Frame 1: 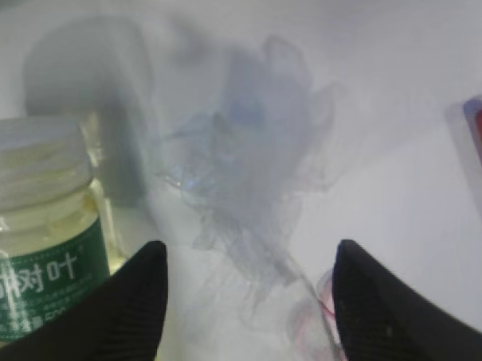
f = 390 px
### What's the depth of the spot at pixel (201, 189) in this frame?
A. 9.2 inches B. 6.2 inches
B

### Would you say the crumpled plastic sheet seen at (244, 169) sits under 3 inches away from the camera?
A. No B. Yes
A

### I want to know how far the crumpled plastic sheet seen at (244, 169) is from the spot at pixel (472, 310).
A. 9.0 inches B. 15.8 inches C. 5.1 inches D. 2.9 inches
C

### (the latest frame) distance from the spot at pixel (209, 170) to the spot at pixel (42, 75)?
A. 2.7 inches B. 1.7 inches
A

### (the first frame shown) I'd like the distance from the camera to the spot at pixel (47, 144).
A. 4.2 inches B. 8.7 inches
A

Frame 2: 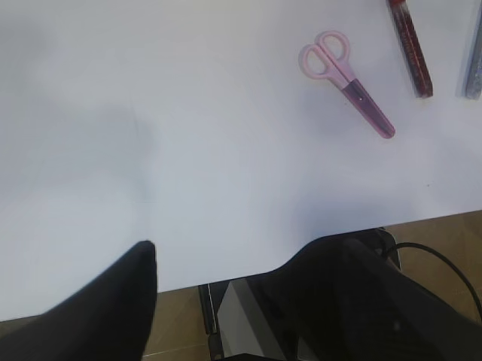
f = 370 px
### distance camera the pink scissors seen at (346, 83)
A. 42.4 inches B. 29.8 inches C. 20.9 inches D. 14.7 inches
D

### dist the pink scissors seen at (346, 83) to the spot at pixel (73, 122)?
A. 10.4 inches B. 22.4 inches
A

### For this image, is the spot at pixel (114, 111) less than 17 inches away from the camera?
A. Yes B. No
A

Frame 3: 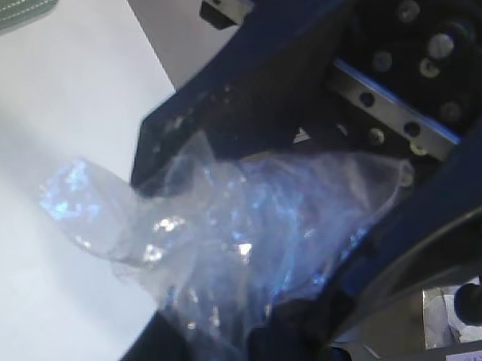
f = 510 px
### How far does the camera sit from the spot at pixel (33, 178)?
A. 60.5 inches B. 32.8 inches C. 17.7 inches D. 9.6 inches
C

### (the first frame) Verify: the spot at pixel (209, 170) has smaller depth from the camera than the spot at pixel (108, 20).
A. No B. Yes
A

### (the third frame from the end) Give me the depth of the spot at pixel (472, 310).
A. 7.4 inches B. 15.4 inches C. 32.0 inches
A

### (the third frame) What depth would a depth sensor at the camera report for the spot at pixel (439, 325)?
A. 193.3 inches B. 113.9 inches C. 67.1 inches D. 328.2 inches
C

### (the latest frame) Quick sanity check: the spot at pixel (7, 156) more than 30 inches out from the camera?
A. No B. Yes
A

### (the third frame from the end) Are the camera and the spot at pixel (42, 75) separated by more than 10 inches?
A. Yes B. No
B

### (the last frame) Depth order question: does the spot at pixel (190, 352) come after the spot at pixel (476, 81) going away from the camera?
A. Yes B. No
B

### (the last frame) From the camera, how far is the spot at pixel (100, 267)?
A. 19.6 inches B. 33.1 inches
A

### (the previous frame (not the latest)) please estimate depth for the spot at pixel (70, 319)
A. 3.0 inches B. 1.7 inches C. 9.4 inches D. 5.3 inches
A

